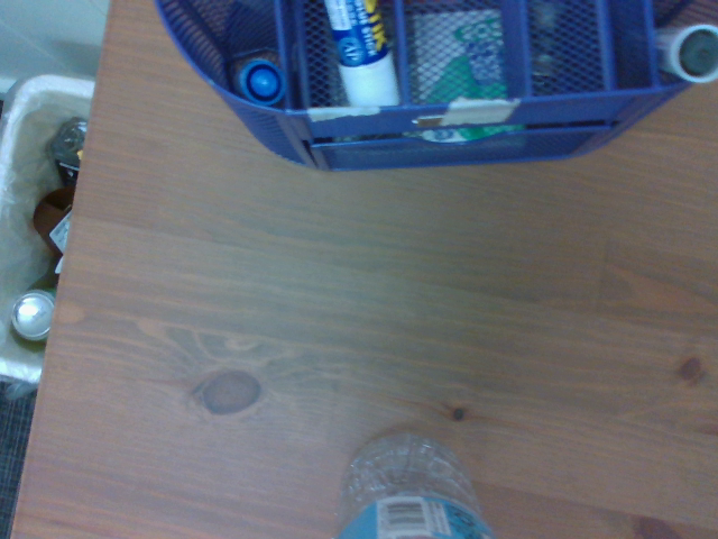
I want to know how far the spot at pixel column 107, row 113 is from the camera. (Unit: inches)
~13.4 inches

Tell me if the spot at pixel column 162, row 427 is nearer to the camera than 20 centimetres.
no

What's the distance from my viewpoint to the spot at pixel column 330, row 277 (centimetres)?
~33.3 centimetres

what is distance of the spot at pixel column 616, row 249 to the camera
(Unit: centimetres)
~32.9 centimetres

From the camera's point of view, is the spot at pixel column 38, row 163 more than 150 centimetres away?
no

